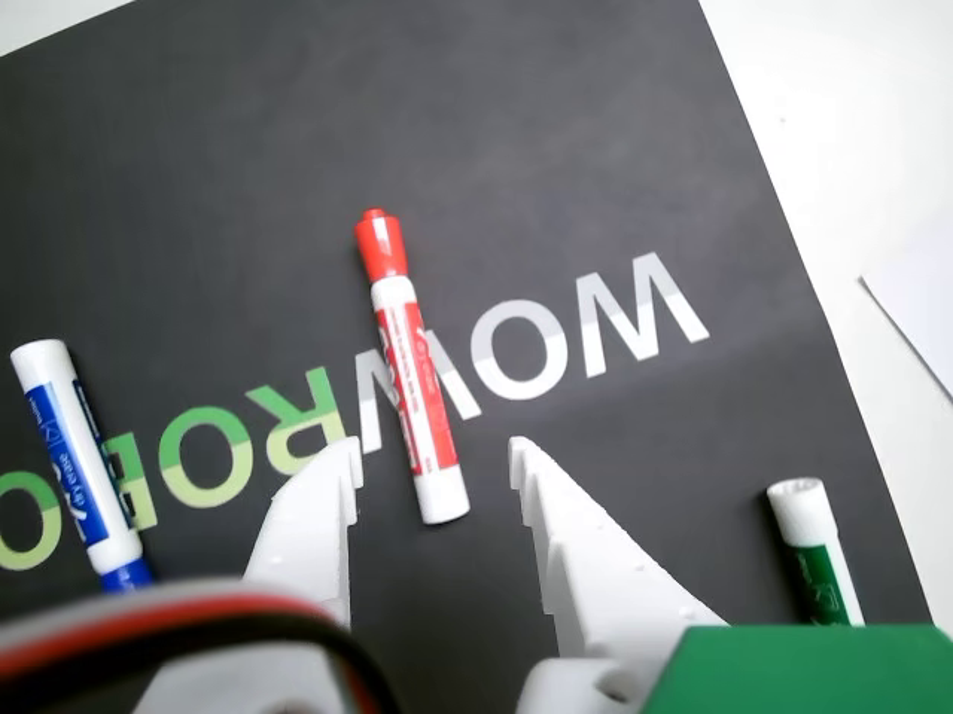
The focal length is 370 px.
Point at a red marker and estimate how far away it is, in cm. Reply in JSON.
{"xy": [410, 372], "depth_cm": 16.3}
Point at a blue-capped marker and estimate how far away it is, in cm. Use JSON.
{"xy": [75, 461], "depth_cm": 16.3}
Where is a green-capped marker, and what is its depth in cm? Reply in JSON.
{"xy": [815, 546], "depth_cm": 15.1}
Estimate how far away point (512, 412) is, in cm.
17.5
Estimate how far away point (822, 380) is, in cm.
17.1
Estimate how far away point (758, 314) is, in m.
0.175
